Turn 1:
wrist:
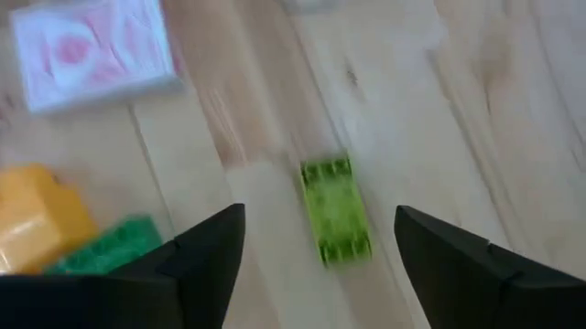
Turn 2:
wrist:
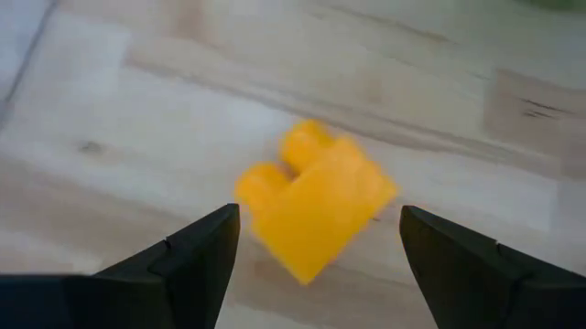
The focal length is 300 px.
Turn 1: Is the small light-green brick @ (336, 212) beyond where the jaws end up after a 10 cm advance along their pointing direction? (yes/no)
no
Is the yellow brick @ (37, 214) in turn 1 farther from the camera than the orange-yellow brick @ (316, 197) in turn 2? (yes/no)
yes
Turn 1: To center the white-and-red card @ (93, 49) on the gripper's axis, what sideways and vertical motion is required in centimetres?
13.7 cm left, 5.8 cm up
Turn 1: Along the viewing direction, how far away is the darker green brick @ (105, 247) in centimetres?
17.3 cm
